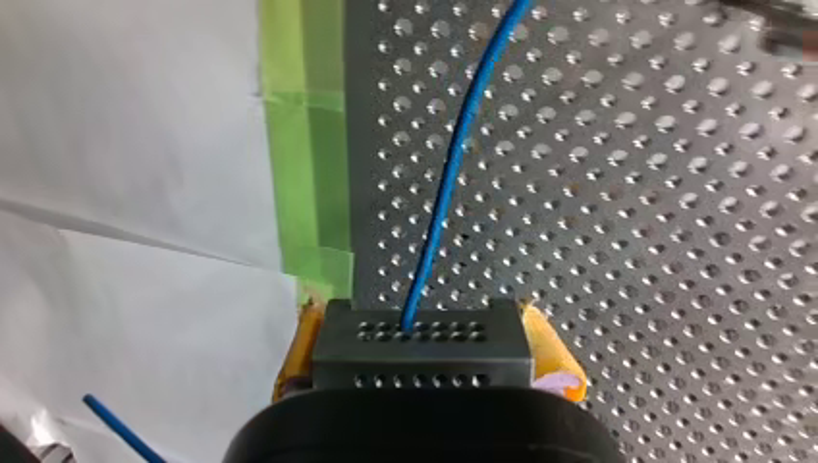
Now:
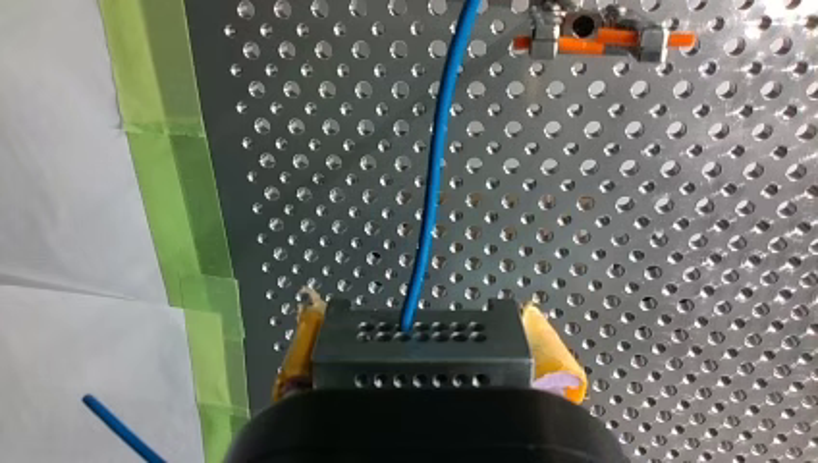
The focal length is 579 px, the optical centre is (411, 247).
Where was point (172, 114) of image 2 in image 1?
[313, 87]
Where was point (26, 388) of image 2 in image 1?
[128, 341]
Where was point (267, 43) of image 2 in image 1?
[420, 21]
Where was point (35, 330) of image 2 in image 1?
[146, 286]
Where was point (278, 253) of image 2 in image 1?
[397, 231]
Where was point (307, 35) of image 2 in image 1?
[463, 16]
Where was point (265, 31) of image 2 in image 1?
[420, 9]
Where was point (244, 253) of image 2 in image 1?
[362, 229]
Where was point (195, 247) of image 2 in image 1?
[316, 219]
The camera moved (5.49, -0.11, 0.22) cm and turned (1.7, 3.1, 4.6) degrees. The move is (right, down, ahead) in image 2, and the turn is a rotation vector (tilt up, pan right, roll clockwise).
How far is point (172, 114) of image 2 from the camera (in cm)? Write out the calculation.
Same point in image 1: (313, 87)
Lens distortion: small
With the camera's turn undone = (313, 87) rotated by (-1.7, -3.1, -4.6) degrees = (269, 113)
Shift in x = 269 - 172 = 97 px
Pixels from centre = 269 - 411 = -142 px
Depth = (focal length * move right - pixels from centre * move ahead) / shift = (579 * 5.49 - (-142) * 0.22) / 97 = (3178.71 - (-31.24)) / 97 = 3209.95 / 97 = 33.1 cm
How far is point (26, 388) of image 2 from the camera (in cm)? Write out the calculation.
Same point in image 1: (128, 341)
Lens distortion: small
With the camera's turn undone = (128, 341) rotated by (-1.7, -3.1, -4.6) degrees = (96, 386)
Shift in x = 96 - 26 = 70 px
Pixels from centre = 96 - 411 = -315 px
Depth = (focal length * move right - pixels from centre * move ahead) / shift = (579 * 5.49 - (-315) * 0.22) / 70 = (3178.71 - (-69.3)) / 70 = 3248.01 / 70 = 46.4 cm
